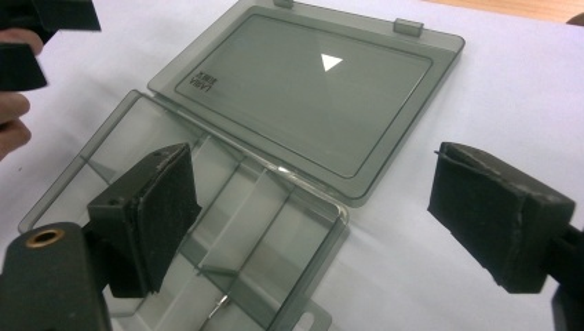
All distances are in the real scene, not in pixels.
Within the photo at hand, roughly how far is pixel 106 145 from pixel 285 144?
0.14 meters

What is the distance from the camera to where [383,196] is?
18.1cm

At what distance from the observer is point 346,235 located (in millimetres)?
179

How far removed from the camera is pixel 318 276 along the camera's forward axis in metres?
0.17

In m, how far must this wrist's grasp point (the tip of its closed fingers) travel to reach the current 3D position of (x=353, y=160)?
0.09

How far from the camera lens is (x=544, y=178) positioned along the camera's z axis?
15.7cm

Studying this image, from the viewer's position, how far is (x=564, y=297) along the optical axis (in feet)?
0.20

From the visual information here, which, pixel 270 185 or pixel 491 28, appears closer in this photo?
pixel 270 185

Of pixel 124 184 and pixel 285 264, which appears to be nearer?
pixel 124 184

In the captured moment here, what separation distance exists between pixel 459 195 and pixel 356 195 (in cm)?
10.3

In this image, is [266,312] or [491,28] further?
[491,28]

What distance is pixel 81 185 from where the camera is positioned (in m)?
0.23

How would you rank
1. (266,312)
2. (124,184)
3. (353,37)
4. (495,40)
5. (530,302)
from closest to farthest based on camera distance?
(124,184)
(530,302)
(266,312)
(495,40)
(353,37)

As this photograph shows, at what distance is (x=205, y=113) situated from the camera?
9.83 inches

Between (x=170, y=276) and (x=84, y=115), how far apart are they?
0.21 m

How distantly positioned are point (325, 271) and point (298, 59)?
0.536ft

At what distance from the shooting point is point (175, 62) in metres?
0.29

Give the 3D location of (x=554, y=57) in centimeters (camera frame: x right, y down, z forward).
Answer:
(15.9, -6.5, 18.0)

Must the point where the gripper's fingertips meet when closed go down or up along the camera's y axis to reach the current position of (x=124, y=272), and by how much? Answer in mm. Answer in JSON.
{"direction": "down", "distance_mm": 18}

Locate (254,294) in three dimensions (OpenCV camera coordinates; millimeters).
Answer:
(-23, 78, 181)

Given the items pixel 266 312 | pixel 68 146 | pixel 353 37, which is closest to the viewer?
pixel 266 312

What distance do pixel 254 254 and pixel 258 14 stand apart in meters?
0.22

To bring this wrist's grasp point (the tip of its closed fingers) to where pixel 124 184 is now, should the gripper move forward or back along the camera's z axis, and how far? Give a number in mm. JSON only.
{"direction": "back", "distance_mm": 41}

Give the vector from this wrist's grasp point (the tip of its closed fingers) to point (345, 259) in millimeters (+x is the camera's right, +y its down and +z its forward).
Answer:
(22, 48, 61)

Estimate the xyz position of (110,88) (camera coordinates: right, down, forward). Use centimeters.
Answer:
(-19.0, -8.0, 31.3)

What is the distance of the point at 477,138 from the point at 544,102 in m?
0.04

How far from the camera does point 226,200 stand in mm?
213
